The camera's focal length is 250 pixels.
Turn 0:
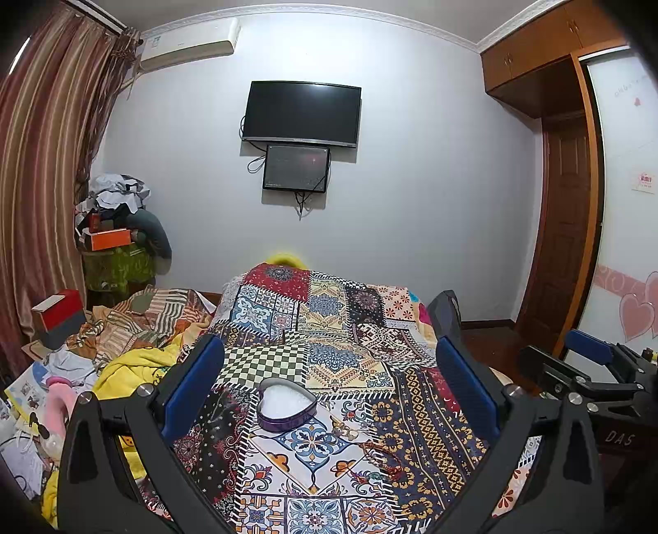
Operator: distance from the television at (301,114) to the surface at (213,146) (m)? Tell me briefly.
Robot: Around 0.62 metres, point to point.
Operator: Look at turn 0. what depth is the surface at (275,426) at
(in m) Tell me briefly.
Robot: Approximately 0.31 metres.
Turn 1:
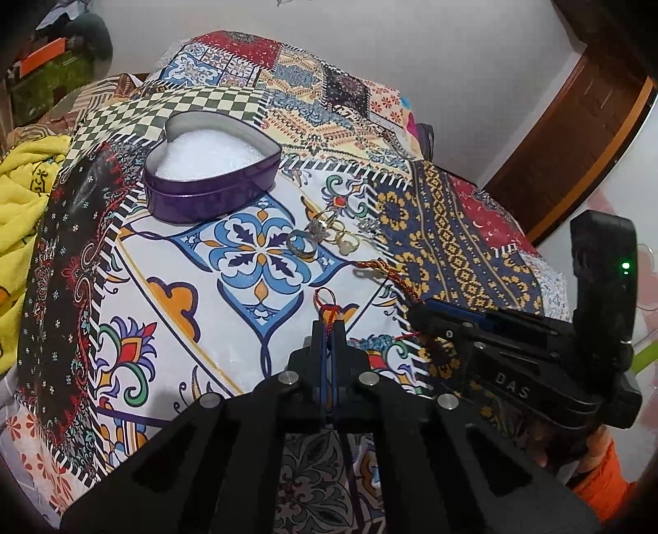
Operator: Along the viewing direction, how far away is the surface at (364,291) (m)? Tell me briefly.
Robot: Close to 0.17 metres.
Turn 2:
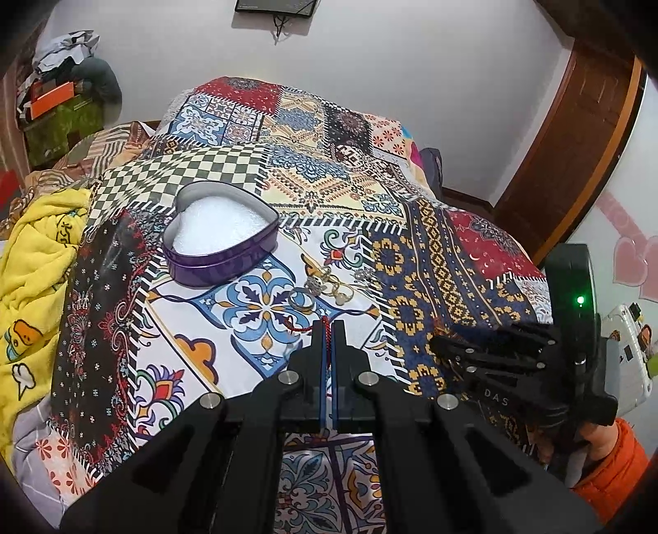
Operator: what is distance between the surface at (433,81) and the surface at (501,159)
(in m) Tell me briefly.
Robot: Approximately 0.93 metres.
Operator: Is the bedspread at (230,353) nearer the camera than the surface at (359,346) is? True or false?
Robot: True
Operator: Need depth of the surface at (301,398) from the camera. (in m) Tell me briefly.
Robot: Approximately 0.07 metres.
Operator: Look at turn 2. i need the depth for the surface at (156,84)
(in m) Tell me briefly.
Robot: Estimated at 0.89 metres.
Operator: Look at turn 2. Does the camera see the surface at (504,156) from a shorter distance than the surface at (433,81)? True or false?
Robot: False
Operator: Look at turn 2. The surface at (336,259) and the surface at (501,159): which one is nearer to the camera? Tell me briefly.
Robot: It looks like the surface at (336,259) is nearer.
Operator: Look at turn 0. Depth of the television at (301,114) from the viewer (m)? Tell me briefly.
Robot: Its depth is about 1.35 metres.
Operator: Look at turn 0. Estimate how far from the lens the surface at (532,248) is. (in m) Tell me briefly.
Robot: That's 1.72 metres.
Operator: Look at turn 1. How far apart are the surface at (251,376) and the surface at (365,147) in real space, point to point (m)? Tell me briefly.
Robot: Roughly 0.25 metres in a straight line.
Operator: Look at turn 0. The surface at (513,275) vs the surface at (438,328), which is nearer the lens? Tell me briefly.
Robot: That would be the surface at (438,328).
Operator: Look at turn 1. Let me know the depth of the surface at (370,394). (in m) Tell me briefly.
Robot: I'd estimate 0.07 metres.
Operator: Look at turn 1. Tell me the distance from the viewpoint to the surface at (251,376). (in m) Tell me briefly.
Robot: The surface at (251,376) sits about 0.10 metres away.
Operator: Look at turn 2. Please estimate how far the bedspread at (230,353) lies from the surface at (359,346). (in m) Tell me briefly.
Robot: They're about 0.09 metres apart.
